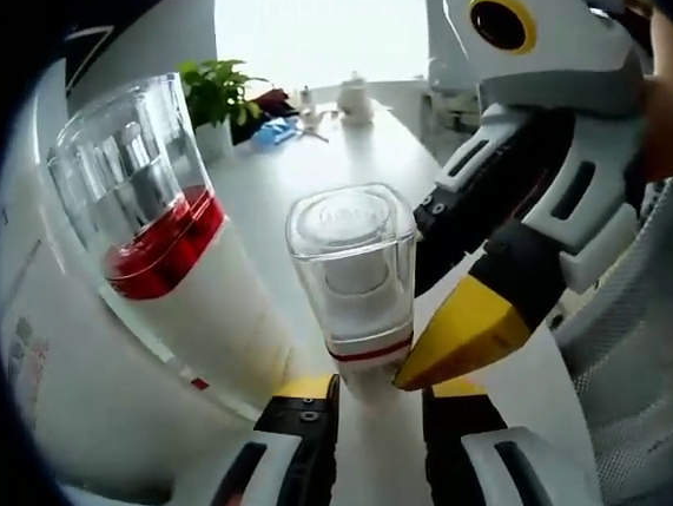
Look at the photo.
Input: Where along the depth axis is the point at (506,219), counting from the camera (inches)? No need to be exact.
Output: 4 inches
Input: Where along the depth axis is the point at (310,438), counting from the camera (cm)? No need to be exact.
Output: 6 centimetres
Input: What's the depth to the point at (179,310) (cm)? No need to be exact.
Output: 5 centimetres
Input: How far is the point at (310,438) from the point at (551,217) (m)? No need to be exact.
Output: 0.10 metres
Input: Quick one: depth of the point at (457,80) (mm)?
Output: 1529 millimetres
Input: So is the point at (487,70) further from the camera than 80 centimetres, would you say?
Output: yes
